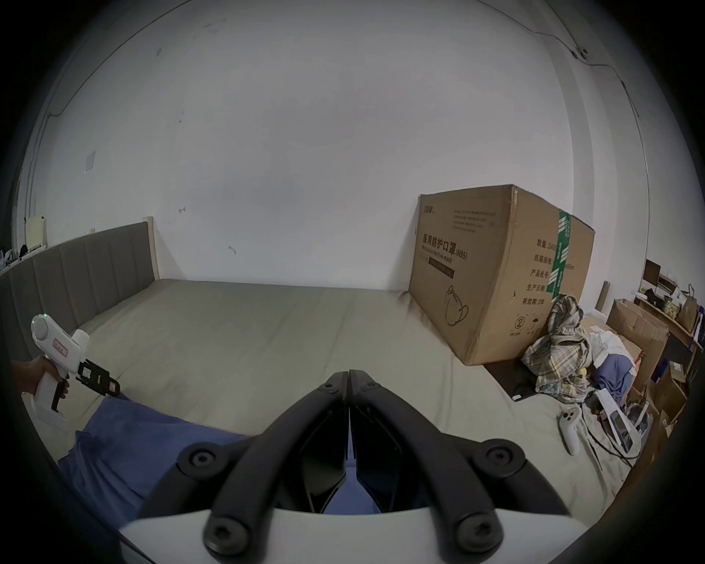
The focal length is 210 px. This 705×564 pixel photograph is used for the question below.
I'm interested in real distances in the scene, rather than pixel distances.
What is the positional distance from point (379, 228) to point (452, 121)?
729 millimetres

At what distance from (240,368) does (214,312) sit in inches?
13.68

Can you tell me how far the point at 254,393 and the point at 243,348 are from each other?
17.1 centimetres

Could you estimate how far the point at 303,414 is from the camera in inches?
2.61

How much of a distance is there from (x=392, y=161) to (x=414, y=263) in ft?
1.69

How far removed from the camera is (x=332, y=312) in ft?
2.55

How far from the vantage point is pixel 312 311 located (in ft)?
2.50

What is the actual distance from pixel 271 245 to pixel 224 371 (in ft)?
2.25

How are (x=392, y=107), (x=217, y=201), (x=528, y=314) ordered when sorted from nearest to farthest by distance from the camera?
(x=528, y=314), (x=392, y=107), (x=217, y=201)

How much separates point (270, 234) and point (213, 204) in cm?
36.6

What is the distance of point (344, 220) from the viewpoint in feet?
3.13

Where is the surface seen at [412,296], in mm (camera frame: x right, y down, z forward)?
(301, 69, 1017)

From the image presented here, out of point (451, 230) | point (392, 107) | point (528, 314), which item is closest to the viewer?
point (528, 314)

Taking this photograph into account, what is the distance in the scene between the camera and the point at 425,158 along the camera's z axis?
86.7cm

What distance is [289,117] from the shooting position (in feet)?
2.49

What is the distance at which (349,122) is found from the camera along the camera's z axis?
2.596 ft

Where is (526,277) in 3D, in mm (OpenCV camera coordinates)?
(462, -13, 429)

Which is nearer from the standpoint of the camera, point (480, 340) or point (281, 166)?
point (480, 340)

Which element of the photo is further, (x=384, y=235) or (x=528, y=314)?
(x=384, y=235)

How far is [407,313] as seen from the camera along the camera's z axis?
32.27 inches

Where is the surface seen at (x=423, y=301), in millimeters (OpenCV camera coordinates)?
(310, 81, 873)

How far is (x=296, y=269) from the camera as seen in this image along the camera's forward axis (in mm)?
1011

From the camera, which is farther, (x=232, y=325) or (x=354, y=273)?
(x=354, y=273)
